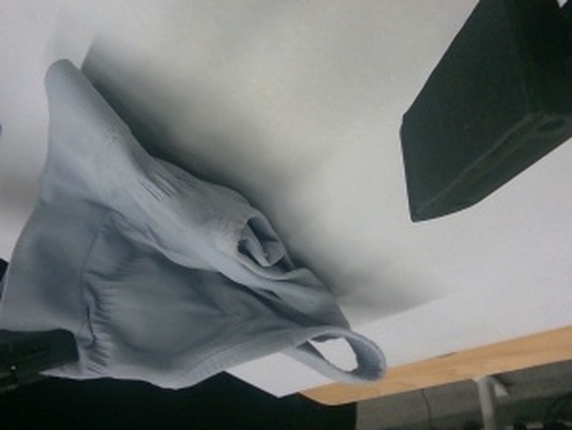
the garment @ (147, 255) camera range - 0.31 m
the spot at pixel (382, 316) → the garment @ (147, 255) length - 0.23 m
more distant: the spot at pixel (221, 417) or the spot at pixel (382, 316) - the spot at pixel (221, 417)
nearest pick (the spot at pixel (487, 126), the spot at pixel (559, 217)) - the spot at pixel (487, 126)
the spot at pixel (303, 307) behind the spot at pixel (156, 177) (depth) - 0.10 m
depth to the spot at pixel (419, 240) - 0.33 m
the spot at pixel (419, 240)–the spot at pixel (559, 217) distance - 0.09 m
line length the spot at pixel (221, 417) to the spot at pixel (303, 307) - 0.76 m
